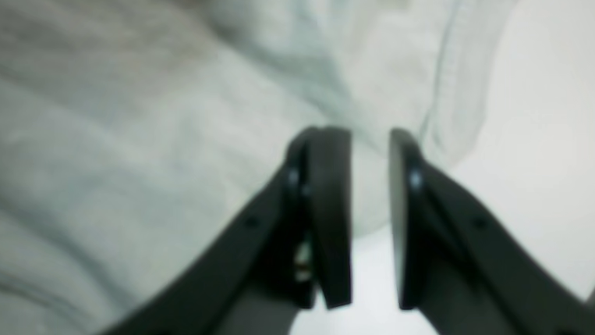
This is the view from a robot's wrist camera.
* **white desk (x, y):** (554,167)
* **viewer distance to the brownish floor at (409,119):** no brownish floor visible
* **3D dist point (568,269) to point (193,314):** 238 mm
